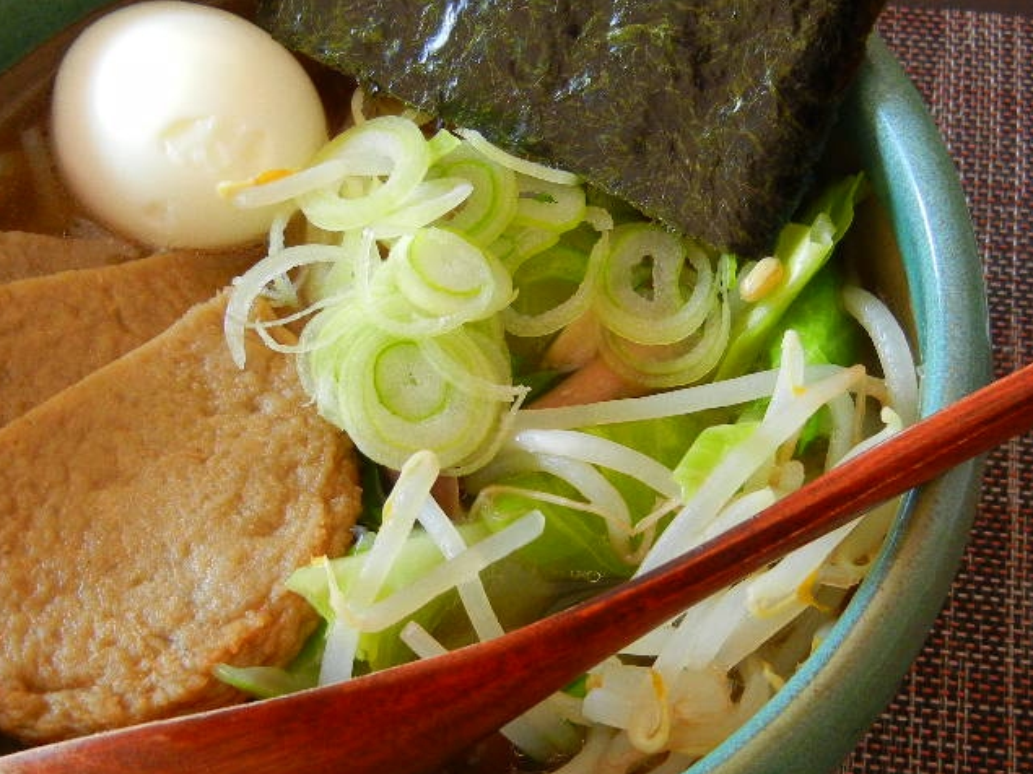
Could you work out the distance between the boiled egg at (x=181, y=121) and the fried fish cake slice at (x=104, y=545)? Give it in centimeters.
=> 7.7 centimetres
Between the point at (x=30, y=200) and the sliced green onion at (x=446, y=275), how far is it? Give it in centimeters.
=> 8.5 centimetres
i need the depth for the sliced green onion at (x=446, y=275)
Give it in centimeters.
=> 37.3 centimetres
